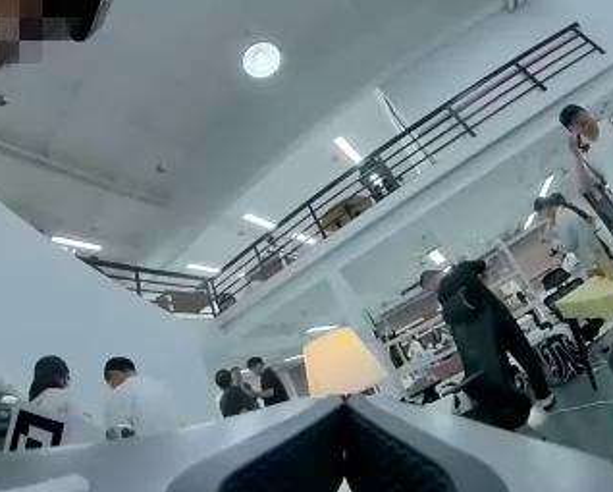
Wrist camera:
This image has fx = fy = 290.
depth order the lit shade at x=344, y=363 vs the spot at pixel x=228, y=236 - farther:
the spot at pixel x=228, y=236
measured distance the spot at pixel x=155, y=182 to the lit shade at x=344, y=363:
6.1 m
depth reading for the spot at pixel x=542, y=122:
2.7 m
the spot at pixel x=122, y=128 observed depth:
4.5 m
